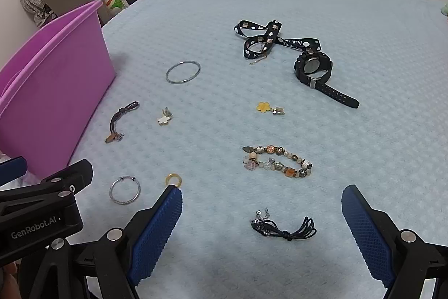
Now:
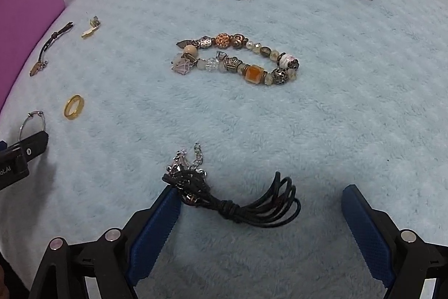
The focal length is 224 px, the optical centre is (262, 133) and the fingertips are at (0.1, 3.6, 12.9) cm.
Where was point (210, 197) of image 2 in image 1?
[277, 230]
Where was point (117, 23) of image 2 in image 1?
[187, 118]
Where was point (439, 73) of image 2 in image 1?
[393, 159]
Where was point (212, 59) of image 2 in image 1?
[267, 162]
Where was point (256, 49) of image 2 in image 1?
[289, 156]
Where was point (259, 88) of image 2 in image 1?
[292, 179]
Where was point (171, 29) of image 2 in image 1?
[234, 135]
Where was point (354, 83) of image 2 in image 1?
[339, 174]
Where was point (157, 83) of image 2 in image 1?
[236, 174]
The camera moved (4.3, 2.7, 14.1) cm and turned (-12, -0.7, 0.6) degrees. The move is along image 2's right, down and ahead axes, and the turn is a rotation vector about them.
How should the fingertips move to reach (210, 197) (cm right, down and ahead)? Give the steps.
Same point in image 1: (277, 230)
Lens distortion: small
With the camera's turn undone = (277, 230) rotated by (12, 0.7, -0.6) degrees = (279, 178)
Parallax in x = 279 - 210 = 69 px
Pixels from centre = 279 - 262 = 17 px
Depth = (focal length * move right - pixels from centre * move ahead) / parallax = (224 * 4.3 - 17 * 14.1) / 69 = (963.2 - 239.7) / 69 = 723.5 / 69 = 10.5 cm
Right of the camera: about -2.6 cm
Down from the camera: about 3.1 cm
From the fingertips = (right, down, depth) - fingertips = (-2.6, 3.1, 10.5) - (0.1, 3.6, 12.9) = (-2.7, -0.5, -2.4) cm
Would closing now pinch that exact spot? maybe
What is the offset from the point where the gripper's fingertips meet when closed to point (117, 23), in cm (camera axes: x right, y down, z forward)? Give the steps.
Same point in image 1: (187, 118)
Lens distortion: too large to triangulate
Estimated depth: about 18.0 cm
Right of the camera: about -15.4 cm
Down from the camera: about -11.7 cm
From the fingertips = (right, down, depth) - fingertips = (-15.4, -11.7, 18.0) - (0.1, 3.6, 12.9) = (-15.5, -15.3, 5.1) cm
Would closing now pinch that exact spot? no
